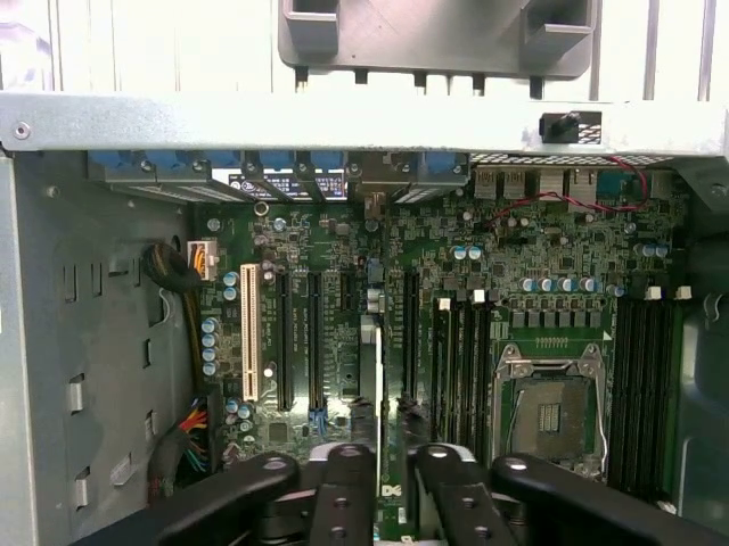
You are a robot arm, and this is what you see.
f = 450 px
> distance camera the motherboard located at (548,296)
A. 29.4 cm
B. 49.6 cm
A
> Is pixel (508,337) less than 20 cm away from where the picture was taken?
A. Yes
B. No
B
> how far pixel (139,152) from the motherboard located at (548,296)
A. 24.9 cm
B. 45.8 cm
A
